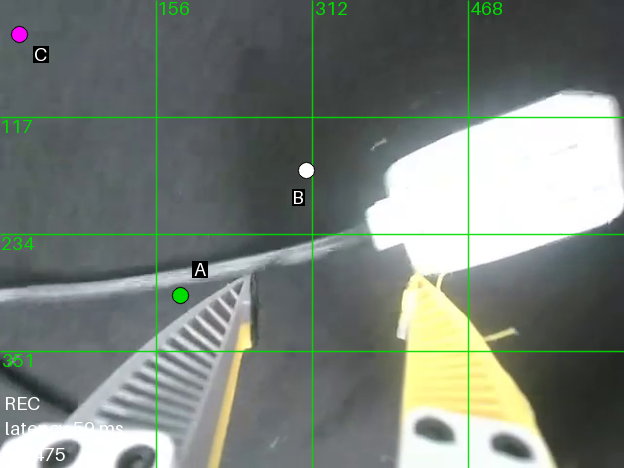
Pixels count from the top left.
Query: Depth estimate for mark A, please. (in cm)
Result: 14.4 centimetres
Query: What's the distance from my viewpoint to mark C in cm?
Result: 12.3 centimetres
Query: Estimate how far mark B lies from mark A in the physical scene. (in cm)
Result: 5.8 centimetres
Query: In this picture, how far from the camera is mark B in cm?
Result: 13.0 centimetres
